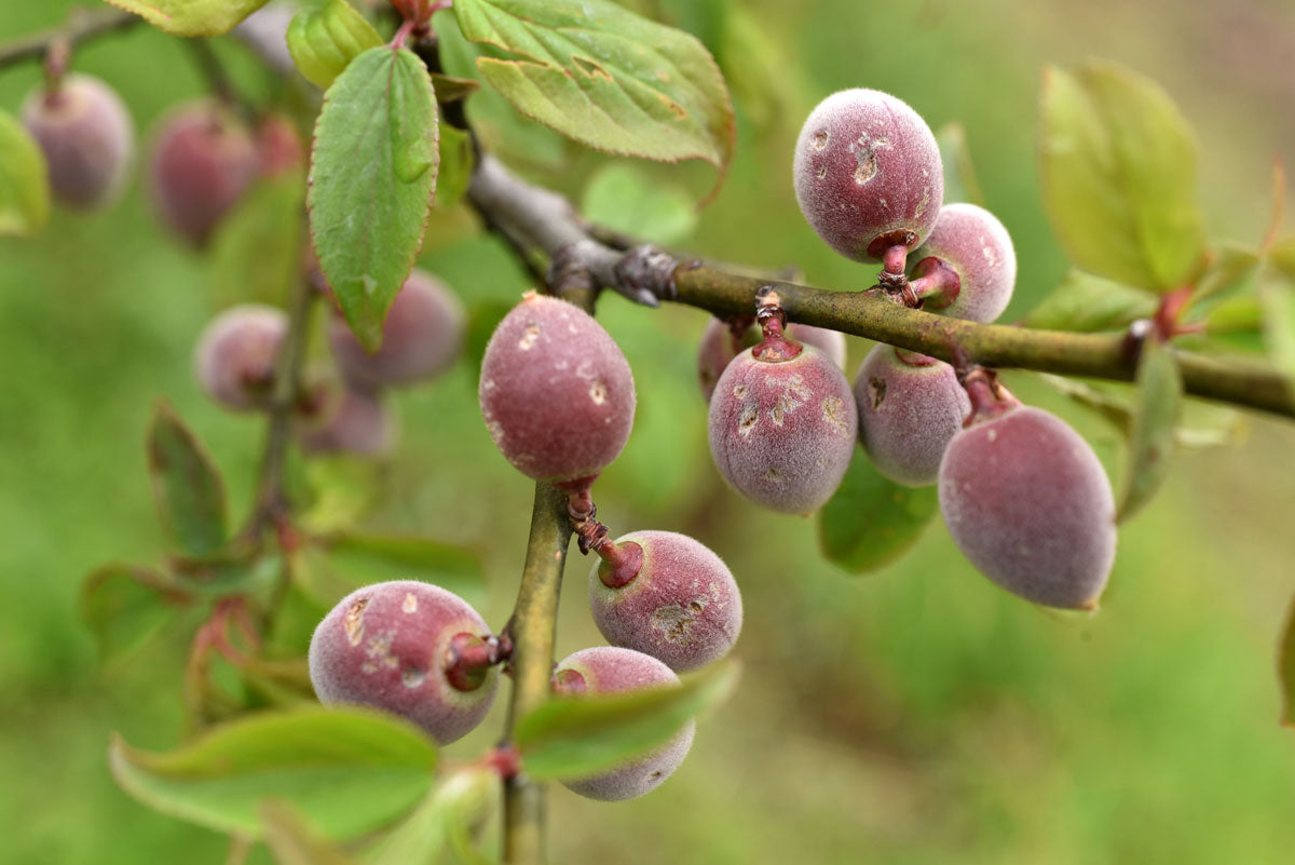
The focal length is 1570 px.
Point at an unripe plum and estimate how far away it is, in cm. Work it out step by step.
Location: (1030, 508)
Endpoints: (976, 420), (1094, 606)
Size in pixels = sqrt((1094 - 976)^2 + (606 - 420)^2) = 220 px
True size ≈ 2.6 cm
Depth = focal length * true size / size in pixels = 1570 * 2.6 / 220 = 18.6 cm
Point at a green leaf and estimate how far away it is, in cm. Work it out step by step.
Location: (290, 768)
Endpoints: (114, 775), (435, 762)
Size in pixels = sqrt((435 - 114)^2 + (775 - 762)^2) = 321 px
True size ≈ 3.5 cm
Depth = focal length * true size / size in pixels = 1570 * 3.5 / 321 = 17.1 cm
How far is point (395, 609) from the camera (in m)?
0.197
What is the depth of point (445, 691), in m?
0.195
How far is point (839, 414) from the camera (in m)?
0.209
